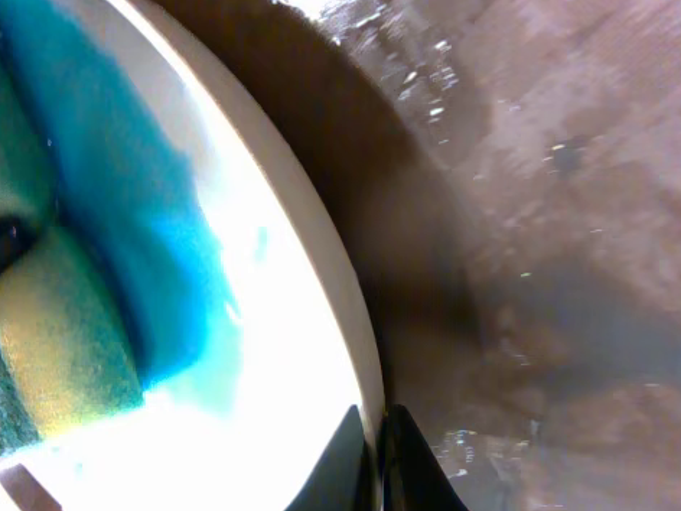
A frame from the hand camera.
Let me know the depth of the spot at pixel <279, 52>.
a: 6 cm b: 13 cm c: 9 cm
c
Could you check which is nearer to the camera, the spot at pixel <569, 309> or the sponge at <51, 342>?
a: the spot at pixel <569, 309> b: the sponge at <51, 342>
a
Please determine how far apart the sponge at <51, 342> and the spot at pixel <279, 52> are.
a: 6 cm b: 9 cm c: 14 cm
b
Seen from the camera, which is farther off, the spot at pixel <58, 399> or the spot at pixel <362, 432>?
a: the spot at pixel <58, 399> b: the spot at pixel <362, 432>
a
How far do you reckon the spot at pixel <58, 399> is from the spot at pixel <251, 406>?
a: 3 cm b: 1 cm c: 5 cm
c
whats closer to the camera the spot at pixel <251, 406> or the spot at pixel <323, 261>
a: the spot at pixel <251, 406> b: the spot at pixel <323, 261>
b
